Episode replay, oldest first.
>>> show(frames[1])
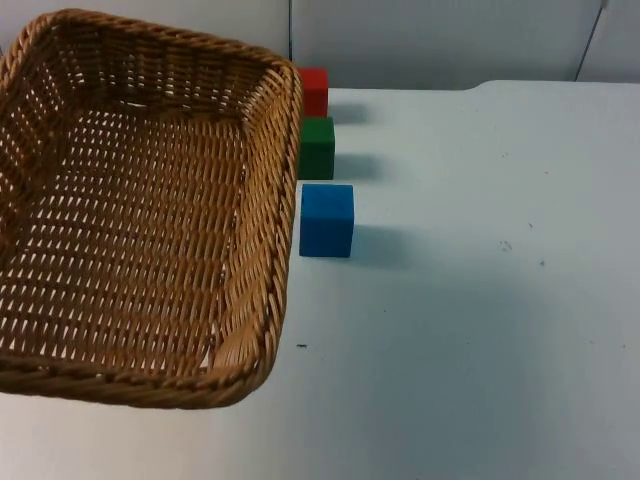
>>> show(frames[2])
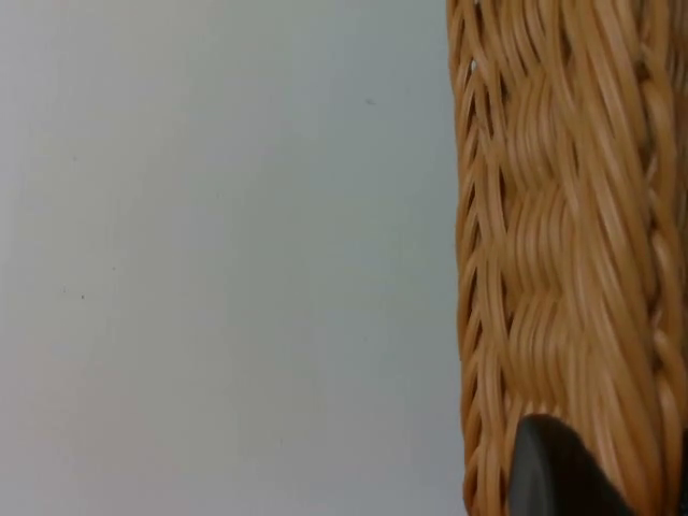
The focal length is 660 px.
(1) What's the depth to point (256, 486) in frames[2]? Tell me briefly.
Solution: Somewhere near 28.1 centimetres.
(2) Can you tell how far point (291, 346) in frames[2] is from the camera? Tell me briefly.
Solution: The camera is 30.5 centimetres from point (291, 346) in frames[2].
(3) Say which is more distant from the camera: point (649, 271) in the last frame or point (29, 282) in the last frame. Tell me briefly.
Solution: Point (29, 282) in the last frame is farther.
